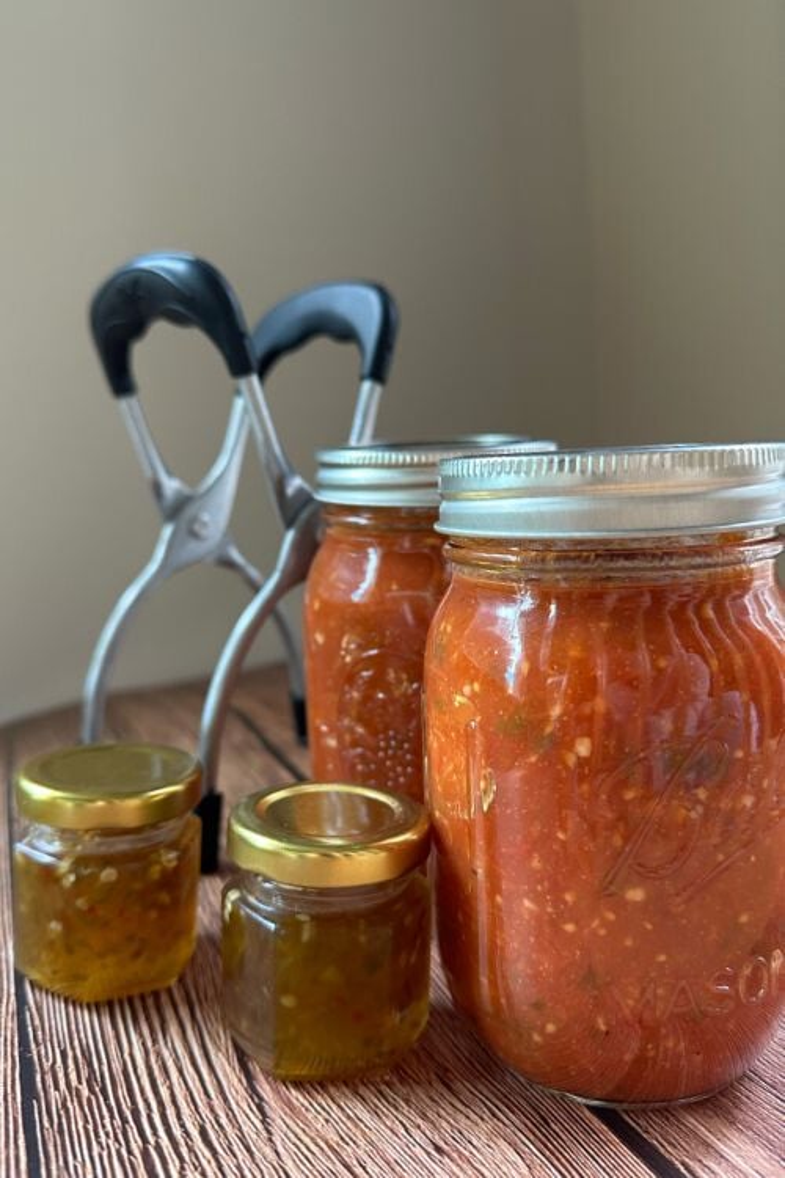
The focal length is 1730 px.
Straight-line distance, the small jar with gold lid seen at (327, 930) to the glass jar seen at (374, 611): 10.3 centimeters.
Straight-line distance, the canning tongs seen at (289, 490) to the gold jar lid seen at (328, 834): 16.0 centimeters.
Straight-line distance, the stainless steel tool seen at (214, 493) to the silver metal jar lid seen at (401, 468): 14.6 centimeters.
